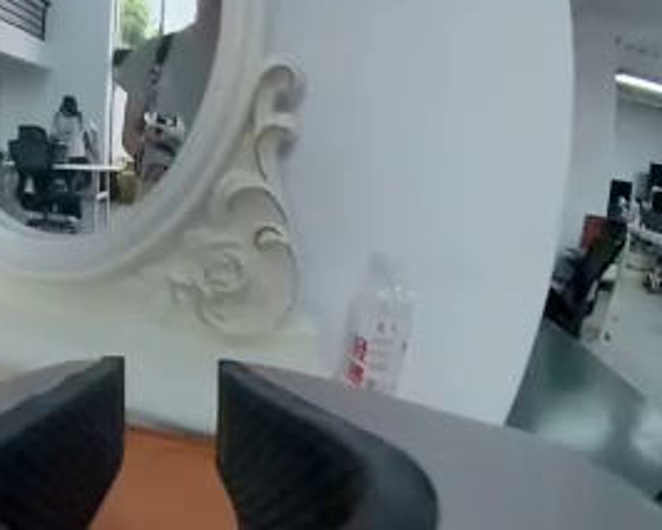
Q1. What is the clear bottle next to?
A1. It is next to the carved scrollwork of the white mirror frame.

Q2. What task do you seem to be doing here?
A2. Possibly reaching toward a tabletop by a mirror

Q3. How long would a straight line from the spot at pixel [506, 362] to the point at [160, 518] be in cm? Format: JSON
A3. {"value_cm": 47.8}

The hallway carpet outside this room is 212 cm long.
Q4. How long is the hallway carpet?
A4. The hallway carpet is 212 cm long.

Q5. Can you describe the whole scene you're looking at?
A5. I see a white, ornately carved mirror frame against a pale surface, with a clear plastic bottle nearby and my dark gripper jaws in front. The mirror reflects a person with a strap over the shoulder and part of an office. More desks and chairs are visible off to the right.

Q6. Depth reading at the spot at pixel [302, 464] in cm? Format: JSON
A6. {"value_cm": 8.6}

Q7. Depth of the point at [160, 518] from the viewer in cm? Format: JSON
A7. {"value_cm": 24.0}

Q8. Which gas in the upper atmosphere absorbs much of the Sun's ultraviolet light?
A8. Ozone absorbs much of the Sun's ultraviolet light.

